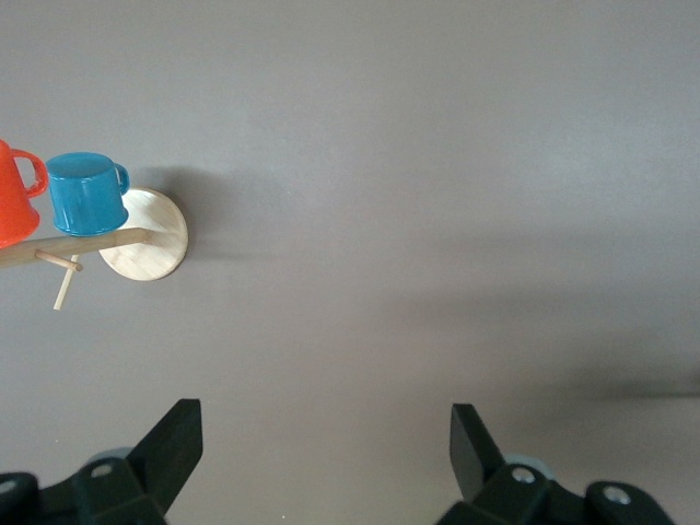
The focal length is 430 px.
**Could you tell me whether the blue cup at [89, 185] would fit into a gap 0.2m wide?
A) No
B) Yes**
B

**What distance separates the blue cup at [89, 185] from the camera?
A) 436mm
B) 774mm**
A

